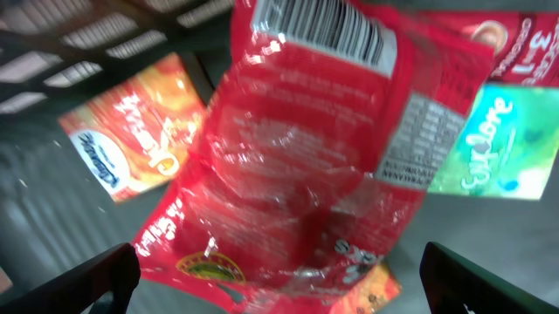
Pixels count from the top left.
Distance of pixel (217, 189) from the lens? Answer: 10.3 cm
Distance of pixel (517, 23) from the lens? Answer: 12.1 cm
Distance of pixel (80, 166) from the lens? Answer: 18.0 cm
